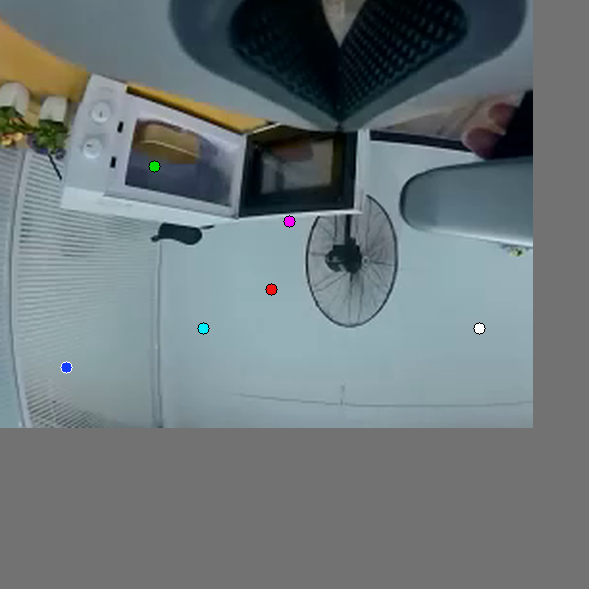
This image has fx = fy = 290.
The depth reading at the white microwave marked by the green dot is 93 centimeters.
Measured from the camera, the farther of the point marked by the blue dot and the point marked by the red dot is the point marked by the red dot.
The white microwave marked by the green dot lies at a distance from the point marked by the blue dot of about 106 centimeters.
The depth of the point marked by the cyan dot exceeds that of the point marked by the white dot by 53 centimeters.
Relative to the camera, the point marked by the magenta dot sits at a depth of 212 centimeters.
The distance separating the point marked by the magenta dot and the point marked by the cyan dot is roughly 105 centimeters.
